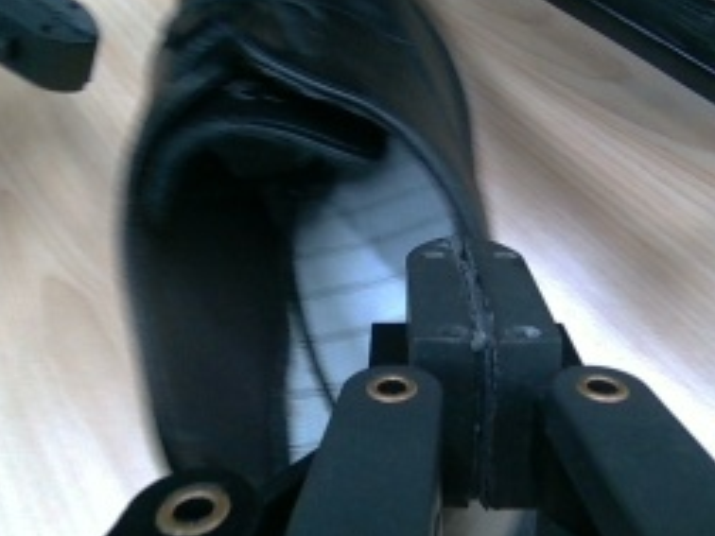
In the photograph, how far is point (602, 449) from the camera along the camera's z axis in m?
0.060

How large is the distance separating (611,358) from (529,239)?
0.049m

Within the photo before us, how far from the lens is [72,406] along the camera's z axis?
0.237 m

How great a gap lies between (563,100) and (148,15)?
0.211 meters

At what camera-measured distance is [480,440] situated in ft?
0.270

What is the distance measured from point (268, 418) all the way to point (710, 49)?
0.197 meters

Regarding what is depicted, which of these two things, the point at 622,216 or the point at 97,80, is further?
the point at 97,80

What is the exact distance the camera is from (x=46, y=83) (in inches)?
7.77

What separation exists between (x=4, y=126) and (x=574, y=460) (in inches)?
12.88

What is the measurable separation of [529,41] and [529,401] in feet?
0.663

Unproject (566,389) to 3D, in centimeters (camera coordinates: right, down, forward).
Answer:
(2.5, 1.4, 7.1)

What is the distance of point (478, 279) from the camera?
9.5cm

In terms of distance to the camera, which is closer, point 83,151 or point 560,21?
point 560,21

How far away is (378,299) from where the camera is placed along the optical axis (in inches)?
8.55

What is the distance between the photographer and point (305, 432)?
20.4 centimetres

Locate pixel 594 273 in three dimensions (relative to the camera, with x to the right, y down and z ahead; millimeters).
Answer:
(78, 2, 198)

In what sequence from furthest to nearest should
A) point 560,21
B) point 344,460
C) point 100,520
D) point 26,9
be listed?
point 560,21
point 100,520
point 26,9
point 344,460

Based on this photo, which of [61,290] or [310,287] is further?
[61,290]

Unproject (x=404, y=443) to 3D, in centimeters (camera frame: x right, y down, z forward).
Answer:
(0.5, 1.8, 6.3)

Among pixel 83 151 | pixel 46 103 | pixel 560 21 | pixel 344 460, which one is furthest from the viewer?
pixel 46 103

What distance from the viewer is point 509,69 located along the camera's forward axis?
0.240 m

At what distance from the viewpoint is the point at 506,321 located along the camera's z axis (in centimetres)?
8.2

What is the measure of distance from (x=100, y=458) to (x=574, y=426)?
20.2cm
